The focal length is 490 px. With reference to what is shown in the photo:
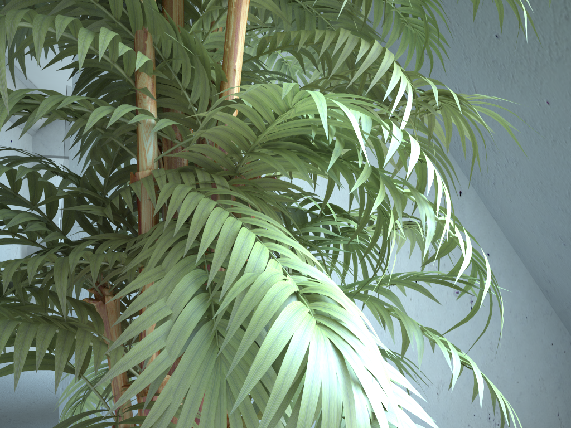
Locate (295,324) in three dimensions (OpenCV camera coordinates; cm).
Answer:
(1, 7, 31)

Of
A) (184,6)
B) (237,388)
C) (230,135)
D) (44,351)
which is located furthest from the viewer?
(184,6)

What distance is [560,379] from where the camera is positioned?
1914 millimetres

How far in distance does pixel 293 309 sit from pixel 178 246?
15 cm

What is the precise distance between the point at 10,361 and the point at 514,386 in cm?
181

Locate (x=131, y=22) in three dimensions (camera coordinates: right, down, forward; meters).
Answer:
(-0.17, -0.22, 0.56)

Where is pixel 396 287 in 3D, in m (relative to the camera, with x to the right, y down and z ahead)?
(0.40, 0.27, 1.80)

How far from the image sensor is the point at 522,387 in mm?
1880

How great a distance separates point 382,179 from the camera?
51cm

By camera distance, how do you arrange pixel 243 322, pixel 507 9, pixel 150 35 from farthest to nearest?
1. pixel 507 9
2. pixel 150 35
3. pixel 243 322

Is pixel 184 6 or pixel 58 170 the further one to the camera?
pixel 184 6

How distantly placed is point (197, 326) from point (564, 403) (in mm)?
2023

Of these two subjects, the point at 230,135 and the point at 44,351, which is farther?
the point at 230,135

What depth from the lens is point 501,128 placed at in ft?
5.06

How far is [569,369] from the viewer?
1.92 meters

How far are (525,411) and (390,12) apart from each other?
1709 millimetres

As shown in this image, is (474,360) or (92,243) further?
(474,360)

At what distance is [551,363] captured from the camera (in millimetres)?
1910

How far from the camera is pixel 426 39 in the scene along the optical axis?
750mm

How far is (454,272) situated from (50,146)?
55.1 inches

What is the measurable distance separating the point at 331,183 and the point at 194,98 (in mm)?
194

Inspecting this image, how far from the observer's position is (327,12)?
749 mm

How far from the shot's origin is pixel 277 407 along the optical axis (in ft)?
0.87
